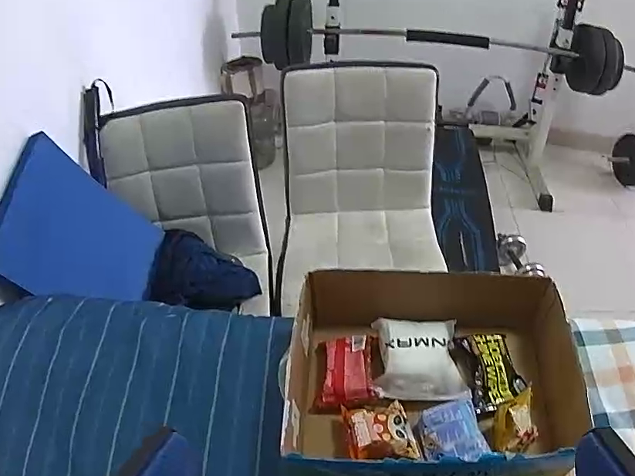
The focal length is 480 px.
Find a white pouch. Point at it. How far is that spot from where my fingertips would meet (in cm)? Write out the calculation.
Where the fingertips would meet: pixel (380, 412), depth ≈ 13.1 cm
White pouch: pixel (420, 357), depth ≈ 59.1 cm
Forward = object depth - fingertip depth = 59.1 - 13.1 = 46.0 cm
Right of the fingertips ≈ 4.8 cm
Down from the fingertips ≈ 5.2 cm
Total distance = √(forward² + right² + down²) = √(46.0² + 4.8² + 5.2²) = 46.5 cm
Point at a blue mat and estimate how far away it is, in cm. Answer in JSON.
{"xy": [61, 229], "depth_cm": 75.2}
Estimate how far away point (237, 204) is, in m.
1.096
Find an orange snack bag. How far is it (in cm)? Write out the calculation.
Position in the image: (380, 430)
Edge pixels: (344, 439), (410, 430)
Apparent span = √((410 - 344)² + (439 - 430)²) = 67 px
Real span ≈ 7.8 cm
Distance = focal length · real span / apparent span = 480 · 7.8 / 67 = 55.9 cm
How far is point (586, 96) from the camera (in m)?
2.296
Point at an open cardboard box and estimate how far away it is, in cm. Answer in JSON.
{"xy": [562, 342], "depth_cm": 56.6}
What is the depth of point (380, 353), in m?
0.620
